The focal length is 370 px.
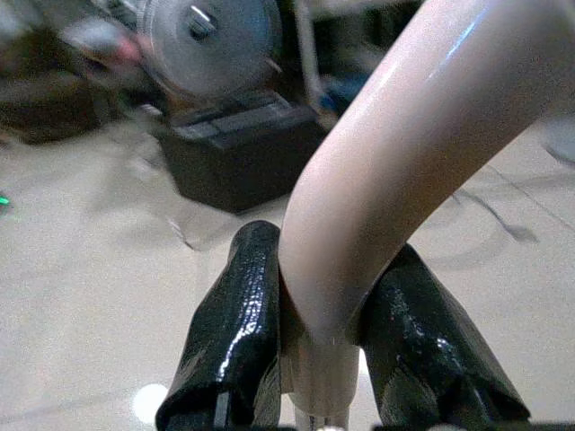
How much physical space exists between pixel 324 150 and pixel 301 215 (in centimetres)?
1.3

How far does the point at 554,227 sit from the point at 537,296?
9.89 inches

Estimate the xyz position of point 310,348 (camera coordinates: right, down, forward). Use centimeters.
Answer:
(0.5, 2.9, 7.7)

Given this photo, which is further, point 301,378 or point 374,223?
point 301,378

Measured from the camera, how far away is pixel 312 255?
65 mm

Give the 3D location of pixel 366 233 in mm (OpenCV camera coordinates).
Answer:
(13, 4, 61)

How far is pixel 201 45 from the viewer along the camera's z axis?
1.070m

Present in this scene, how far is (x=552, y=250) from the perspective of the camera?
3.060 feet

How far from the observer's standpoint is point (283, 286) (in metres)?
0.071

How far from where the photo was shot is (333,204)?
62 millimetres

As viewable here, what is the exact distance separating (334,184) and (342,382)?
0.055 meters

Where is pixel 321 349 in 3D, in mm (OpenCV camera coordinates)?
(7, 29, 76)

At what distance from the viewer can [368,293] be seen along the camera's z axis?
6.9 centimetres

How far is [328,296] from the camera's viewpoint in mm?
67

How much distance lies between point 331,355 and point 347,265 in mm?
26

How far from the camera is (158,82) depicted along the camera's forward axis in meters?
1.115

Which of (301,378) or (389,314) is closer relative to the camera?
(389,314)

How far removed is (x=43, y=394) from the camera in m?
0.847

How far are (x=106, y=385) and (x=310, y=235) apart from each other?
0.969 metres

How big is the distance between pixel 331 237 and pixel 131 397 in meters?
0.926
